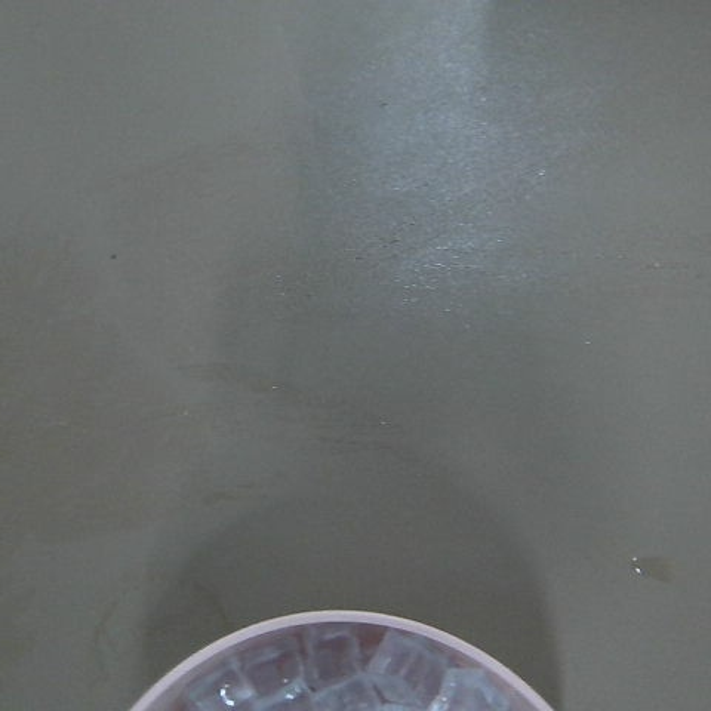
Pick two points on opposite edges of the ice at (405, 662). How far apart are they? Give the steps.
True size ≈ 2.8 cm
Opposite edges: (380, 646), (440, 684)
Size in pixels = √((440 - 380)² + (684 - 646)²) = 71 px
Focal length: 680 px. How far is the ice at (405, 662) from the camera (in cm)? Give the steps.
Depth = focal length · true size / size in pixels = 680 · 2.8 / 71 = 26.8 cm
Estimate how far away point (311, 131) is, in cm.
38.7
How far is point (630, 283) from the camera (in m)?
0.36
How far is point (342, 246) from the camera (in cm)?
37.3
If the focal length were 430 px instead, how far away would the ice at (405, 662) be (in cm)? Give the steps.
Depth = focal length · true size / size in pixels = 430 · 2.8 / 71 = 17.0 cm
